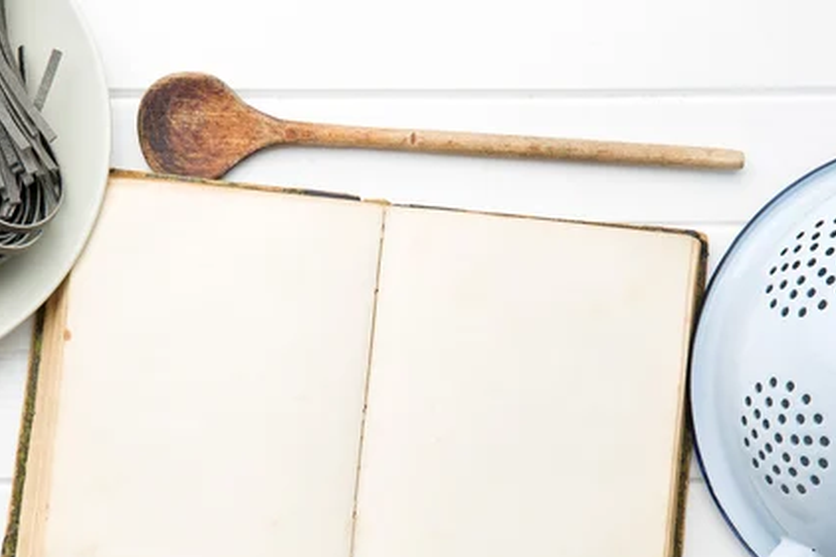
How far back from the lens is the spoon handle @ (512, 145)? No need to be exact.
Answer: It's about 920 millimeters away.
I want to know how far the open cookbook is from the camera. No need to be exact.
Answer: Maybe 911 millimeters.
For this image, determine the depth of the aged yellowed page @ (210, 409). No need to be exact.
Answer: Around 907 millimeters.
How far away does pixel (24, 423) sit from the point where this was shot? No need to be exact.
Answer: It's 920 millimeters away.
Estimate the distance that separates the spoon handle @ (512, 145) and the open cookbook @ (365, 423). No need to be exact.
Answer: It's about 156 millimeters.
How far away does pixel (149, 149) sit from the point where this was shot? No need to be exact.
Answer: That's 917 millimeters.
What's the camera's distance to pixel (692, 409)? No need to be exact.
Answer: 919 millimeters.
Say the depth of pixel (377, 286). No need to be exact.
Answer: Approximately 911 millimeters.
